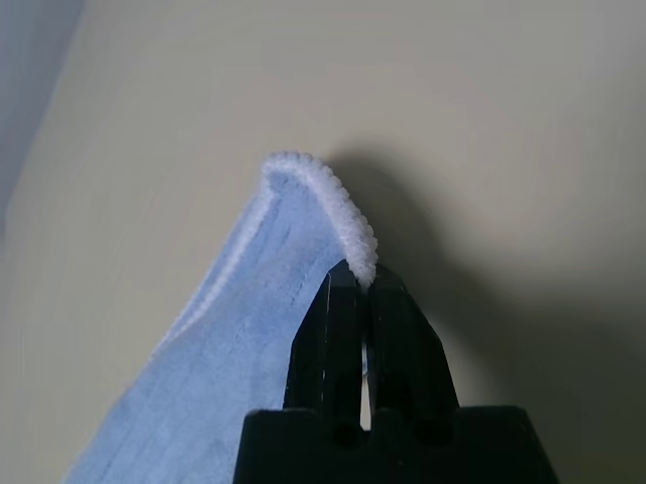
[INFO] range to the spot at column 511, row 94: 5 inches
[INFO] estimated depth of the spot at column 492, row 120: 5 inches
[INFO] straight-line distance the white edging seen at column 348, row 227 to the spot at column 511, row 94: 3 inches
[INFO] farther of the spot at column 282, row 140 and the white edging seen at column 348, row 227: the spot at column 282, row 140
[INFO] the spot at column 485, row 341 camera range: 5 inches
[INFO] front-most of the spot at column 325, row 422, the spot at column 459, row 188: the spot at column 325, row 422
